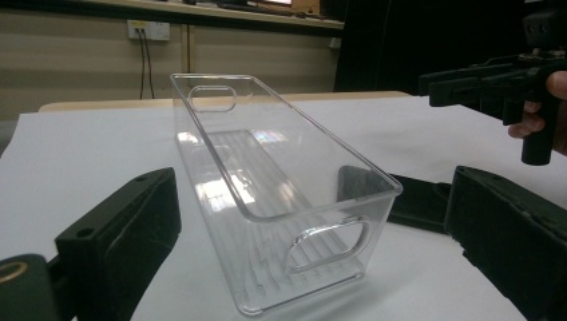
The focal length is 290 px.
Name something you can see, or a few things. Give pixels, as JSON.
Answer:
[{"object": "clear tray", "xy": [281, 201]}]

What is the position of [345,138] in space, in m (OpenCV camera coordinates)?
(0.089, -0.032, 0.421)

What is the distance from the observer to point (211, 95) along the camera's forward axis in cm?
37.0

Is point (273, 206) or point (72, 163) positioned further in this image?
point (72, 163)

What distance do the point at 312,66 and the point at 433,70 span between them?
838 millimetres

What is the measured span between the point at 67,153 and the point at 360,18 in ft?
4.770

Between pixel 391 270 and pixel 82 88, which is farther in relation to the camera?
pixel 82 88

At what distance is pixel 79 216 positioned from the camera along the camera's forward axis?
0.226 metres

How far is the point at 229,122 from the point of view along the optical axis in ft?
1.241

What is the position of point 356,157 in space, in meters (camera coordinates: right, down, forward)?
(0.050, -0.002, 0.202)

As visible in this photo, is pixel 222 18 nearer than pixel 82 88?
Yes

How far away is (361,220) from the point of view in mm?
165

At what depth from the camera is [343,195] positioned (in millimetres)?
222

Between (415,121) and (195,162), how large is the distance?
43.2 cm

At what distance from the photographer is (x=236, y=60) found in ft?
5.325

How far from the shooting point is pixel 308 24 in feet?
4.357

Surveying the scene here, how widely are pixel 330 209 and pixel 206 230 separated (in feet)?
0.397

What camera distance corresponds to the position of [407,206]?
0.888 ft
